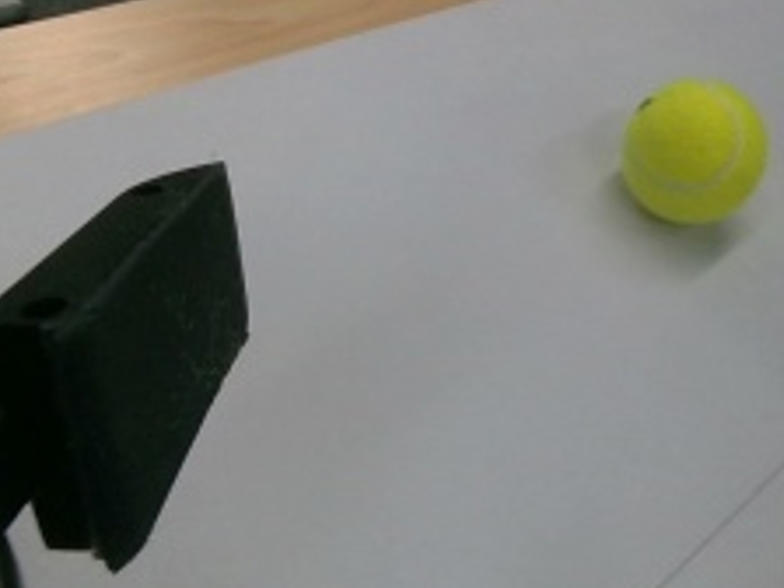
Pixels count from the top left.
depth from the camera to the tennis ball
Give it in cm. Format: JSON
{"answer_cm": 32.5}
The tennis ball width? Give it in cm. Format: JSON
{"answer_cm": 6.1}
